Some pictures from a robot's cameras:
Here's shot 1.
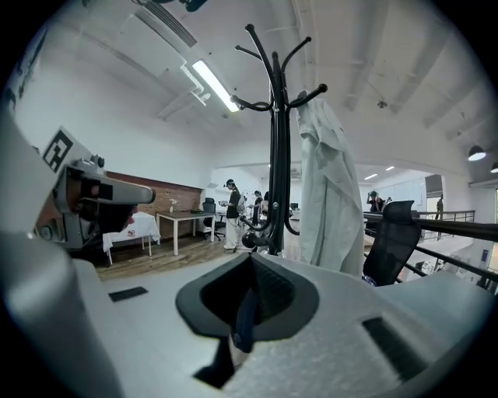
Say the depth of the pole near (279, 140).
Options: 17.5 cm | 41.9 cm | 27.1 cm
27.1 cm
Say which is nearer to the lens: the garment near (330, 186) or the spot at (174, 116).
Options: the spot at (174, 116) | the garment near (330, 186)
the garment near (330, 186)
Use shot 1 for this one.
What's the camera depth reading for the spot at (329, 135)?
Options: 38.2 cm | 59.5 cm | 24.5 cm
24.5 cm
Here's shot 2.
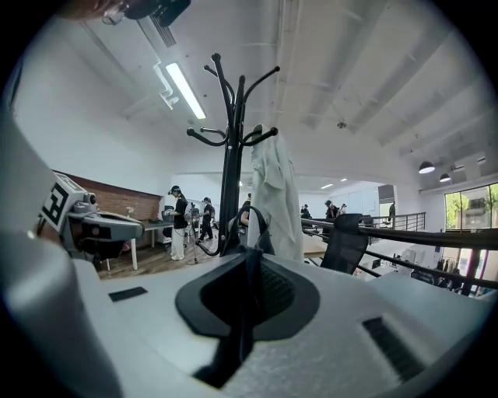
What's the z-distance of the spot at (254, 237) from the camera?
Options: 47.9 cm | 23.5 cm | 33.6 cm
33.6 cm
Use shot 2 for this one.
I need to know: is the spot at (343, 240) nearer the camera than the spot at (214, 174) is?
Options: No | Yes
Yes
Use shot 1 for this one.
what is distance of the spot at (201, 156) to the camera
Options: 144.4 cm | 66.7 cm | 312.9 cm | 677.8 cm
312.9 cm
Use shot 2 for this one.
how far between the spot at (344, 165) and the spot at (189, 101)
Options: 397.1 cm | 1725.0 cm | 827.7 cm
397.1 cm
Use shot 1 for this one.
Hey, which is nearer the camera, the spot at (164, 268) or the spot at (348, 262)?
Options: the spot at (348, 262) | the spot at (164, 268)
the spot at (348, 262)
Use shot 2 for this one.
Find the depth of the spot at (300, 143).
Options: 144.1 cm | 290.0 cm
290.0 cm
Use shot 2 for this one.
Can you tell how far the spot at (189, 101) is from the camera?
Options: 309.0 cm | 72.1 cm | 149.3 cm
149.3 cm
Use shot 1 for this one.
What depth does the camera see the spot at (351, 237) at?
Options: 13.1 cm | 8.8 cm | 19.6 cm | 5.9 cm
19.6 cm
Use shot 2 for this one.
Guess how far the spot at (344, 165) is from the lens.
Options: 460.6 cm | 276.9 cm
276.9 cm
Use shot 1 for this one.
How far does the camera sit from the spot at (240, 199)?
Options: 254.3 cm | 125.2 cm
254.3 cm
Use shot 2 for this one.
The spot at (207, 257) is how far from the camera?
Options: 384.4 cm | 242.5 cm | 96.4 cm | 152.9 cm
242.5 cm
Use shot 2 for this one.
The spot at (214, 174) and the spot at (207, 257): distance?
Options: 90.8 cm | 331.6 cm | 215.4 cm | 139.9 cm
215.4 cm
